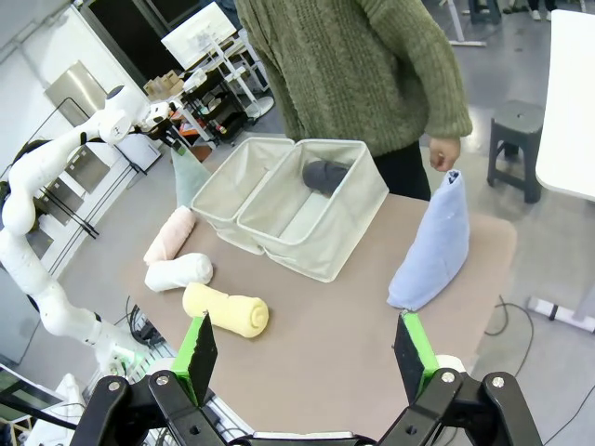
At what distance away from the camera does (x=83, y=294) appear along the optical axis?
3074 mm

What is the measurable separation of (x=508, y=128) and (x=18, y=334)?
5.150m

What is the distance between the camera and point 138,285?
1.039 m

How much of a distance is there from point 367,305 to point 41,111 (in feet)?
14.813

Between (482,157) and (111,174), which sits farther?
(111,174)

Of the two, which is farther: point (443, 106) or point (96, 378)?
point (96, 378)

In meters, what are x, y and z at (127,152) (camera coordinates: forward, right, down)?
(3.919, -2.263, -1.006)

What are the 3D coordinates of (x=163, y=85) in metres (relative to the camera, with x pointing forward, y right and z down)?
(3.139, -1.464, -1.522)

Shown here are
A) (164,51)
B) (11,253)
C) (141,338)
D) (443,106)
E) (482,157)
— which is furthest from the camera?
(164,51)

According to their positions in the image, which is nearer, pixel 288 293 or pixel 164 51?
pixel 288 293

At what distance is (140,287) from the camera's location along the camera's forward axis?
1028 millimetres

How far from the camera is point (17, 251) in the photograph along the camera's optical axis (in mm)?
736

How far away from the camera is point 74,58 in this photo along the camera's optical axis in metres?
3.285

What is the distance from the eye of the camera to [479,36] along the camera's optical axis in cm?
267.3

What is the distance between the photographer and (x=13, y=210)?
2.284ft

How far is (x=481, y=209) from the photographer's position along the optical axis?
1.637m

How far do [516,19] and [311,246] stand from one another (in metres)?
3.824

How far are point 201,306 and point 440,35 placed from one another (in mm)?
756

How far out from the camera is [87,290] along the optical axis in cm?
304.9

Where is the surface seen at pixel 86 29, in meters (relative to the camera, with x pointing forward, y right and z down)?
(3.275, -2.867, -2.681)

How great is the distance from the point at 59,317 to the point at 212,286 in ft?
1.708

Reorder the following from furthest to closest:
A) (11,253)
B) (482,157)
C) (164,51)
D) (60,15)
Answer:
(164,51)
(60,15)
(482,157)
(11,253)

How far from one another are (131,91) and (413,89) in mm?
790
